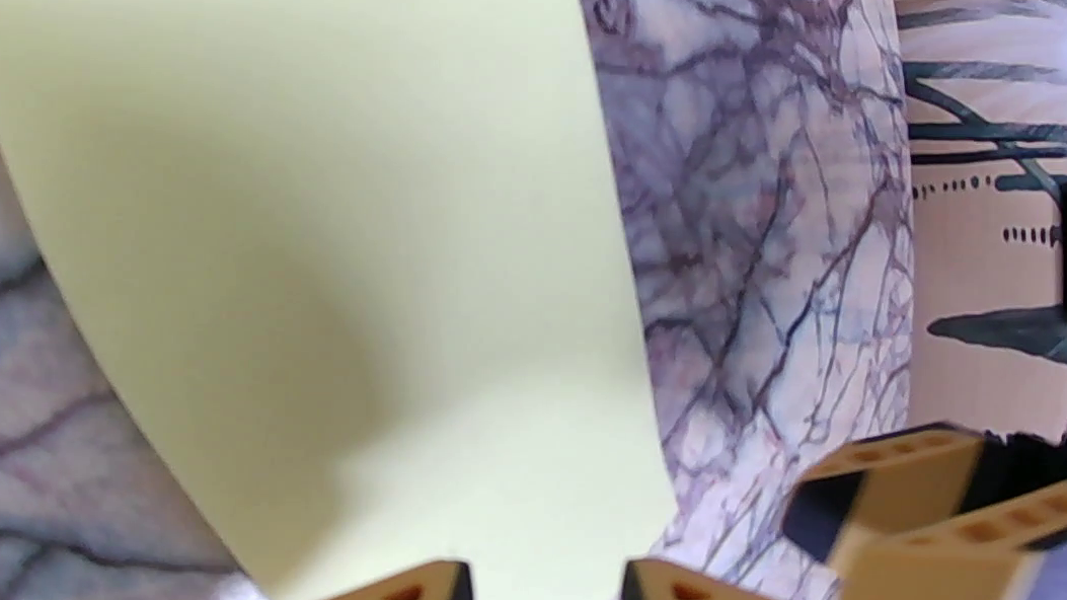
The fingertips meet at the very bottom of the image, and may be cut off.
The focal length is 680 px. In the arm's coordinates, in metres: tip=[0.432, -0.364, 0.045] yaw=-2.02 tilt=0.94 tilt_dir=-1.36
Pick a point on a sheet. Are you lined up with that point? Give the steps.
Sheet: at (295, 155)
Going straight down, the gripper lands at: (380, 511)
Gap right in the image ≈ -0.017 m
Gap up in the image ≈ 0.061 m
Image right, in the arm's axes = (cos(yaw), sin(yaw)) = (cos(-2.02), sin(-2.02)) = (-0.434, -0.901)
Image up, in the arm's axes = (-sin(yaw), cos(yaw)) = (0.901, -0.434)
Move = gap right × image right + gap up × image up = -0.017 × (-0.434, -0.901) + 0.061 × (0.901, -0.434) = (0.062, -0.011) m
Target = tip + move = (0.432, -0.364) + (0.062, -0.011) = (0.494, -0.375) m
Distance to move = √(0.062² + (-0.011)²) = 0.063 m
Lined up (within 0.02 m)? 0.063 ≥ 0.02, so no
